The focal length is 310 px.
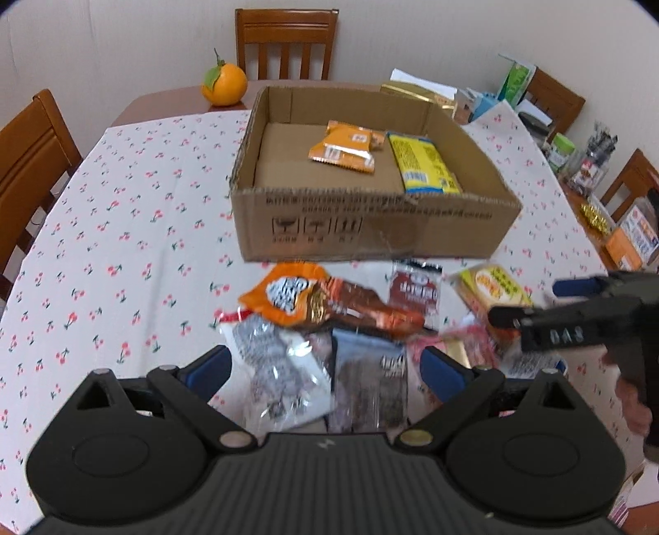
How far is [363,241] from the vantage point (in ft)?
0.83

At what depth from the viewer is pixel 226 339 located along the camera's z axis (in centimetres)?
21.3

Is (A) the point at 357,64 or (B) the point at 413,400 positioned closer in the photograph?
(B) the point at 413,400

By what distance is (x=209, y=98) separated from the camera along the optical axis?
43.0 centimetres

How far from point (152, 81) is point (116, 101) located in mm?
207

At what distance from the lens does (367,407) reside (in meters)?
0.17

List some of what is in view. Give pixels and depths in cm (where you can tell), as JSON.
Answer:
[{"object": "silvery clear bag", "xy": [283, 370]}, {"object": "orange-and-brown wrapped snack", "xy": [325, 302], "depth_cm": 21.3}, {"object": "dark pouch", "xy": [371, 382], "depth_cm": 17.9}]

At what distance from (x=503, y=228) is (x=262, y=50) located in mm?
1132

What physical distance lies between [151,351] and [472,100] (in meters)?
1.35

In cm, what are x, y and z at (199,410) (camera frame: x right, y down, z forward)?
(-3.3, 3.5, 6.9)

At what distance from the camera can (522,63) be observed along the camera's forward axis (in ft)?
2.77

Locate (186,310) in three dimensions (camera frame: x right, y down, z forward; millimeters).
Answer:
(-112, 28, 227)

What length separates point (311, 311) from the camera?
0.704 feet

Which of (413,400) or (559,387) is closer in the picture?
(559,387)

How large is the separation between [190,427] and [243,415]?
0.446 feet

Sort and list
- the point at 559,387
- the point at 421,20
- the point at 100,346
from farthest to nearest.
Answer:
the point at 421,20, the point at 100,346, the point at 559,387

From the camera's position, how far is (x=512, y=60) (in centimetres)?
84.9

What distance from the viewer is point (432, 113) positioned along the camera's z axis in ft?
1.28
